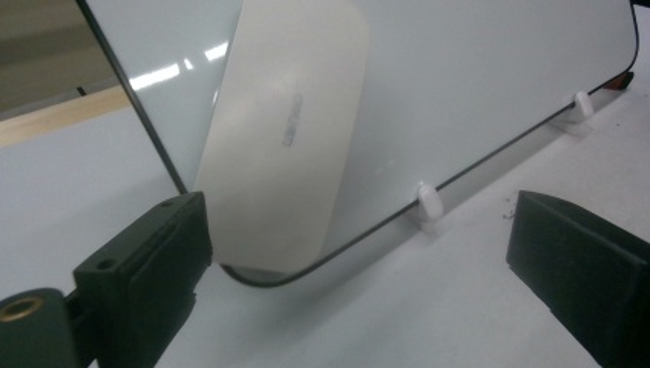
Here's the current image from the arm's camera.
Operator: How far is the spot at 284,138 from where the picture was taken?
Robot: 168 millimetres
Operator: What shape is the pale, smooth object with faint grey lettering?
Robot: A rectangle with rounded corners
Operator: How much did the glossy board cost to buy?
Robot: I can't tell the board's price from a photo.
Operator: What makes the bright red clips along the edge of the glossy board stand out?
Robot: The clips along the board's edge are white, not bright red.
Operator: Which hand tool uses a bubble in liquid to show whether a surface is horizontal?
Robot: A spirit level
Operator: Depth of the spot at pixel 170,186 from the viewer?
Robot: 258 millimetres
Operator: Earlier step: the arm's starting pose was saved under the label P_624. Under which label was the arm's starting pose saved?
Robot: The starting pose was saved under the label P_624.
